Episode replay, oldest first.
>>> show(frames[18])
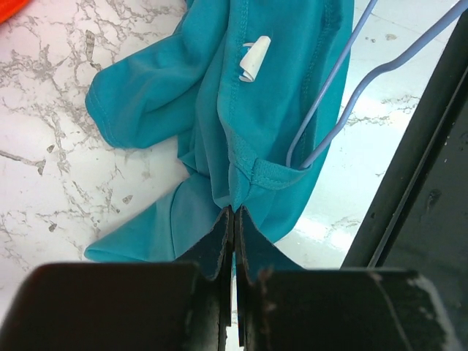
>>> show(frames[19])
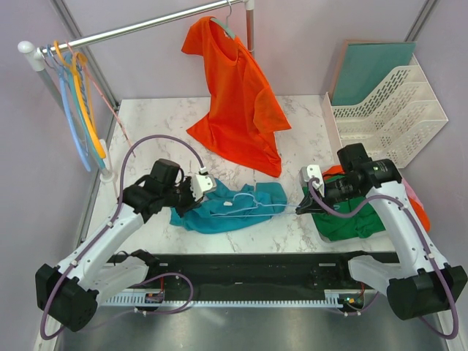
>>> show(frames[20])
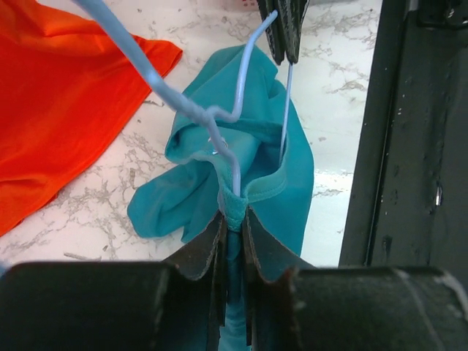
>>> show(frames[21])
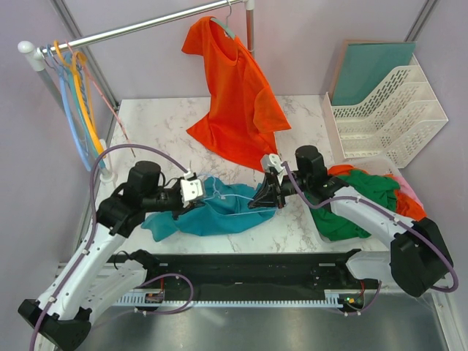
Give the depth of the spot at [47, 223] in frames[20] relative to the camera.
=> ~42.2 centimetres
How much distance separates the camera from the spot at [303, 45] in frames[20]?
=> ~41.6 centimetres
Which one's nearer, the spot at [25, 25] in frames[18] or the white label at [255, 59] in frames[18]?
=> the white label at [255, 59] in frames[18]
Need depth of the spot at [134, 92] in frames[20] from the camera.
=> ~44.3 centimetres
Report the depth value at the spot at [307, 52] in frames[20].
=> ~41.2 centimetres
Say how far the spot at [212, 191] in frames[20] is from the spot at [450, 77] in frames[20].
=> ~33.8 centimetres
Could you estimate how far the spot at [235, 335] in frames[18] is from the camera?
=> ~8.8 centimetres
